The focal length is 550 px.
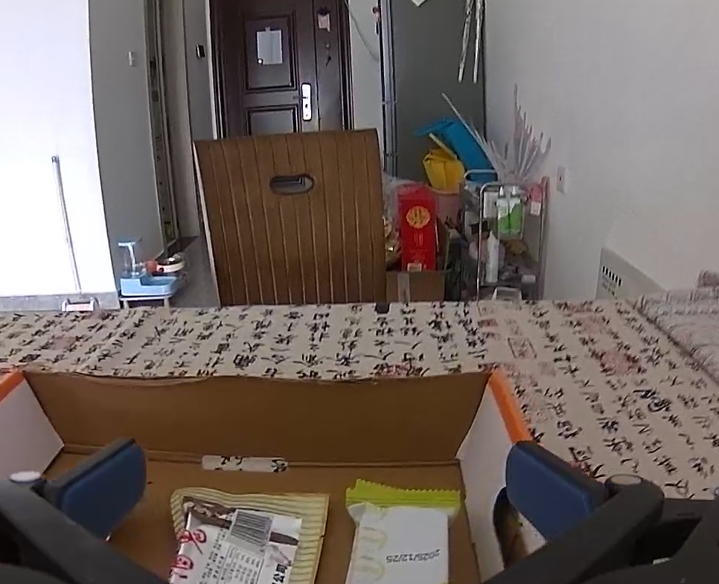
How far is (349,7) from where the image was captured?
416.4 cm

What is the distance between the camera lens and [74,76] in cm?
232.3

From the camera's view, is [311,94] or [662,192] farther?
[311,94]

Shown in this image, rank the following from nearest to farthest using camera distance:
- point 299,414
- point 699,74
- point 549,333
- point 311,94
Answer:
point 299,414 → point 549,333 → point 699,74 → point 311,94

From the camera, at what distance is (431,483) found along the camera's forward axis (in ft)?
1.078

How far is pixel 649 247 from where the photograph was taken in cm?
118.3

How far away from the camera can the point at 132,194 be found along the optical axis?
2917mm

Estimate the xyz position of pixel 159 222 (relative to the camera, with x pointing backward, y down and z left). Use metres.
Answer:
(-3.360, -0.454, 1.267)

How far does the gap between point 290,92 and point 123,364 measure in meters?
4.328

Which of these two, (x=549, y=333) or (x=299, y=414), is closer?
(x=299, y=414)

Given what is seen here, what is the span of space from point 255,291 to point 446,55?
2.149m

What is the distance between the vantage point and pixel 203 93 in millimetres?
4152

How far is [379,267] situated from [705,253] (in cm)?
69.0

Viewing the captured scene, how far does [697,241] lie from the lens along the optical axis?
97.1cm

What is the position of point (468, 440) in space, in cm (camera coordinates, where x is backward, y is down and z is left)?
(-33.6, 9.3, -6.9)

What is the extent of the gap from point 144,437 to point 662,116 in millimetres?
1202

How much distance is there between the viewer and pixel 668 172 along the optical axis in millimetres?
1070

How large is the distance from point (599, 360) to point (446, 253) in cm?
148.7

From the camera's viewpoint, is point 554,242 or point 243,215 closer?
point 243,215

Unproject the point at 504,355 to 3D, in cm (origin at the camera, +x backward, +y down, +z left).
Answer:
(-49.9, 5.8, -13.4)

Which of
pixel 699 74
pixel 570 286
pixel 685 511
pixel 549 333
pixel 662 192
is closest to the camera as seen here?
pixel 685 511

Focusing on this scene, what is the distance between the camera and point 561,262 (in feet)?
5.939

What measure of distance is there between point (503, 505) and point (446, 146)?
8.252 feet
